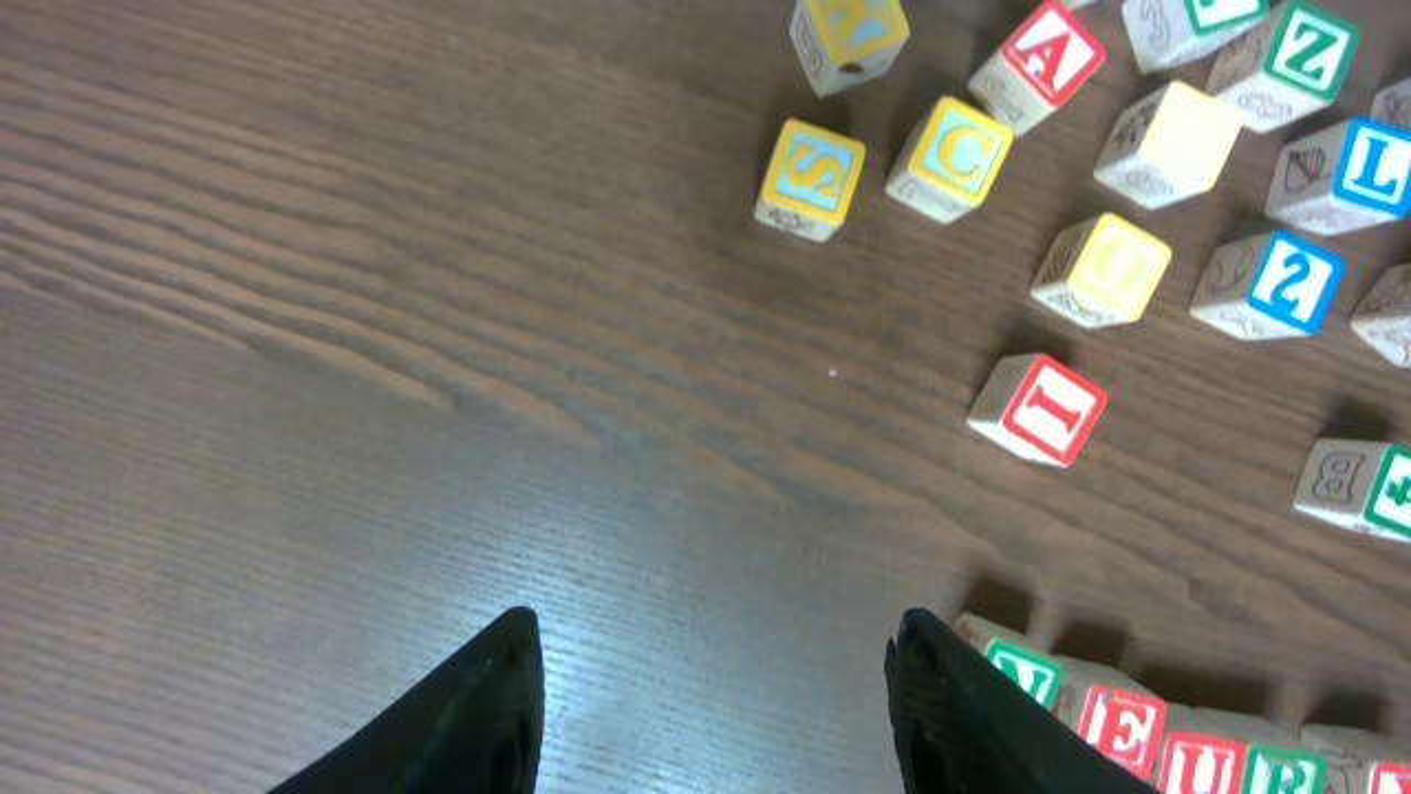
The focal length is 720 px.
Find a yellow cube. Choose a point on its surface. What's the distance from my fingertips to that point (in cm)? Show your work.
Where the fingertips would meet: pixel (703, 651), depth ≈ 9.5 cm
Yellow cube: pixel (1105, 265), depth ≈ 25.2 cm
Forward = object depth - fingertip depth = 25.2 - 9.5 = 15.7 cm
Right of the fingertips ≈ 14.1 cm
Down from the fingertips ≈ -8.0 cm
Straight-line distance = √(forward² + right² + down²) = √(15.7² + 14.1² + (-8.0)²) = 22.6 cm
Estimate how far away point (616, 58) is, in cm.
27.2
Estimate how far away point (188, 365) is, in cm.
26.6
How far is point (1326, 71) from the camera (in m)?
0.255
